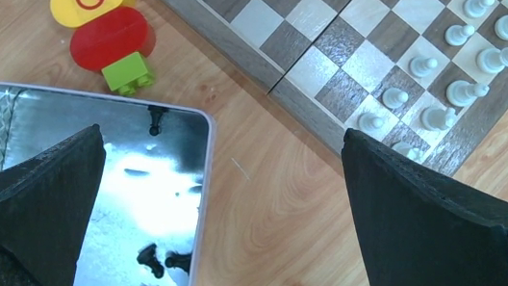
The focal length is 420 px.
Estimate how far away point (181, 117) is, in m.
0.340
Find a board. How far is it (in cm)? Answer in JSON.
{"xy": [334, 4], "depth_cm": 32.5}
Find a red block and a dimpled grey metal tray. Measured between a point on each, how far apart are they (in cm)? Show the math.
Red block: at (115, 36), depth ≈ 32.2 cm
Dimpled grey metal tray: at (149, 206), depth ≈ 33.6 cm
Gap in the image plane ≈ 13.8 cm
Depth gap = 33.6 - 32.2 = 1.4 cm
Total distance = √(gap in the image plane² + depth gap²) = √(13.8² + 1.4²) = 13.9 cm
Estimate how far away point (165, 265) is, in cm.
33.0
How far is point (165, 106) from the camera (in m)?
0.299
